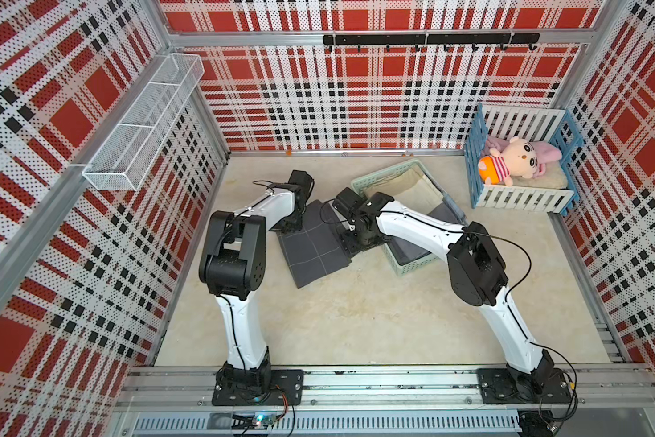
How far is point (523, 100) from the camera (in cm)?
111.1
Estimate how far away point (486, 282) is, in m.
0.571
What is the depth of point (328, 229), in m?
1.008
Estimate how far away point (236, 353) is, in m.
0.618
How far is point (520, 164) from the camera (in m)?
0.985
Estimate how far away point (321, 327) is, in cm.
84.2
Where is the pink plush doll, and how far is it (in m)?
(507, 159), 0.987 m
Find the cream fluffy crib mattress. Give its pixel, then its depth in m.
(554, 175), 1.049 m
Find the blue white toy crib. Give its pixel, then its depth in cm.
(558, 125), 111.3 cm
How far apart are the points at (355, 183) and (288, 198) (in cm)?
36.7
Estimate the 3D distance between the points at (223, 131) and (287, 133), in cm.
23.2
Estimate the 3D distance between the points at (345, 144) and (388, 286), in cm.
60.0
